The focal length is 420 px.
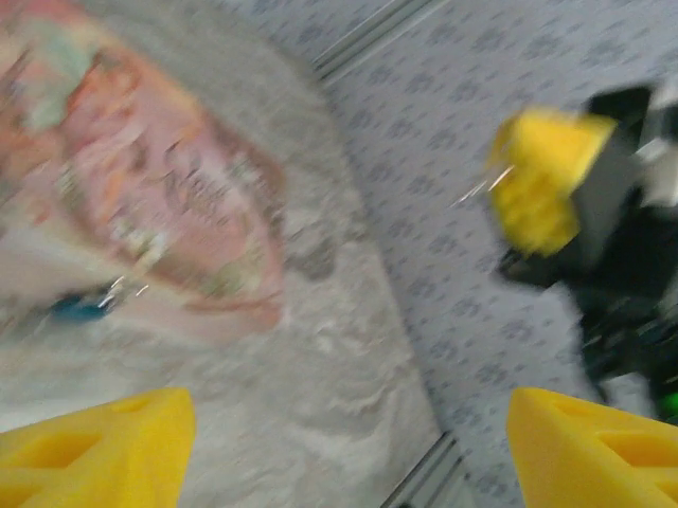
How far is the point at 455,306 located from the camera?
0.72 m

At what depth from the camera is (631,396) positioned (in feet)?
1.92

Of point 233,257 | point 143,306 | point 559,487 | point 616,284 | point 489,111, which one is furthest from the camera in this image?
point 489,111

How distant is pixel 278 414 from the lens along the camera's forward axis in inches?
16.31

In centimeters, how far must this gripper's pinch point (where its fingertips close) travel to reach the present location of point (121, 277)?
20.3

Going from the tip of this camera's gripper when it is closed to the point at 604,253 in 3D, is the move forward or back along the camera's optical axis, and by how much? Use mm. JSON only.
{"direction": "forward", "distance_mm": 104}

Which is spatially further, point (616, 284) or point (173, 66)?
point (173, 66)

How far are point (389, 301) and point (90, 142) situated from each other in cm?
52.2

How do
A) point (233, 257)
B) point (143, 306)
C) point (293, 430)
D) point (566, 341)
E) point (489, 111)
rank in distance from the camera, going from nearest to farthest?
point (143, 306)
point (233, 257)
point (293, 430)
point (566, 341)
point (489, 111)

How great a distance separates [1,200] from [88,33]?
0.15 m

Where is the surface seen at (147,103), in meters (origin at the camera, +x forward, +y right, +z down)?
(0.307, -0.146, -0.113)

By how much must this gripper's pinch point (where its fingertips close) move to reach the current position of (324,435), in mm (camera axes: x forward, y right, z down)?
(365, -23, 165)

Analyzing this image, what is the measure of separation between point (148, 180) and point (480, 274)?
0.56 m

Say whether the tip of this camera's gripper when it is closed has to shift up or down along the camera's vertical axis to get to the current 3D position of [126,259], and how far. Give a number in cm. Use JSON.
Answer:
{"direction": "up", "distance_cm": 3.2}

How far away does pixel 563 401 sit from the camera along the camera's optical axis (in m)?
0.08

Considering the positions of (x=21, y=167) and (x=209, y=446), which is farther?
(x=209, y=446)

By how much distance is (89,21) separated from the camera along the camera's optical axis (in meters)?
0.29

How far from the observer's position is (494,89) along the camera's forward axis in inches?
27.02

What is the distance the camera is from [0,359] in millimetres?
252

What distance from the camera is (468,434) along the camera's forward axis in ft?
2.33

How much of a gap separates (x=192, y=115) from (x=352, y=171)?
17.63 inches

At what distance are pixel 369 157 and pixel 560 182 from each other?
25.75 inches

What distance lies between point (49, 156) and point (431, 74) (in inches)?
26.01

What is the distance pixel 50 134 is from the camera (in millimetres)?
238

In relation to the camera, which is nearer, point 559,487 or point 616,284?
point 559,487

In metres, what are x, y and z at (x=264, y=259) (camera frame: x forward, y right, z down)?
(0.349, -0.067, 0.004)

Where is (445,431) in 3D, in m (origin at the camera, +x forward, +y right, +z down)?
(0.711, 0.174, 0.304)
